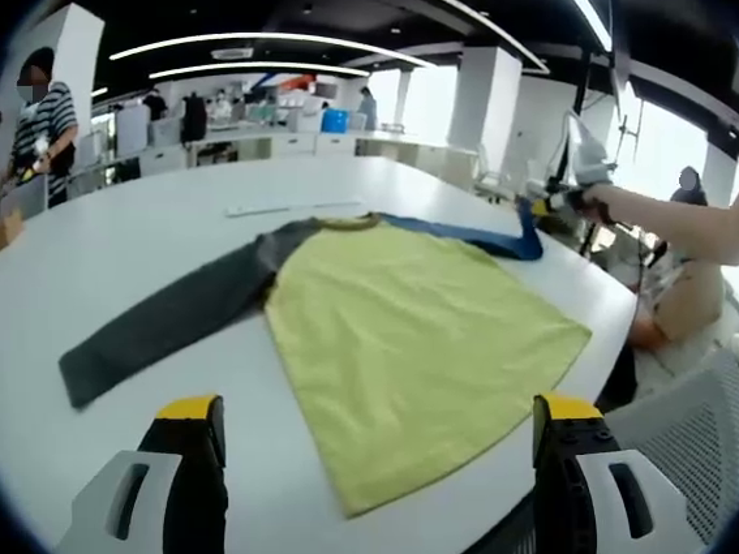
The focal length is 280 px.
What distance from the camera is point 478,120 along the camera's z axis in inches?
131.71

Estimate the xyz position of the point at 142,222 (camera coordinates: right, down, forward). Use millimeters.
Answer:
(-480, -119, 430)

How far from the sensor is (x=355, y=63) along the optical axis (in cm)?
510.0

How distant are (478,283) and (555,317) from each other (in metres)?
0.12

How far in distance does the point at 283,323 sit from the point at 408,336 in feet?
0.42

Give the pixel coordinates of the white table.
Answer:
(117, 254)

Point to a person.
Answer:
(38, 112)

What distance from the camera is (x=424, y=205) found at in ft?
2.13

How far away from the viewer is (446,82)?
4.18m

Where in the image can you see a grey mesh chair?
[683, 451]

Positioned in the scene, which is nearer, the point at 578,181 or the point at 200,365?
the point at 200,365

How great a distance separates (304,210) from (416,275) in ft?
0.93

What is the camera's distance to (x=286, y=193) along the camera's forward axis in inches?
23.86

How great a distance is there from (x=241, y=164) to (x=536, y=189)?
2169 mm

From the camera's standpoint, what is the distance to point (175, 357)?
0.687ft

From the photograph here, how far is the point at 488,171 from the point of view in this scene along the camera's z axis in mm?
3204

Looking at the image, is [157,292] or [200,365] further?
[157,292]

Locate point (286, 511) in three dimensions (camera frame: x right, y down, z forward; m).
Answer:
(-0.055, 0.149, 0.122)

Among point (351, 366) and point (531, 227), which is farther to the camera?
point (531, 227)

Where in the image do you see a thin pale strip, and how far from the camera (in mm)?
[274, 210], 517 mm

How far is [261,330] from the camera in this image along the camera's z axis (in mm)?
259
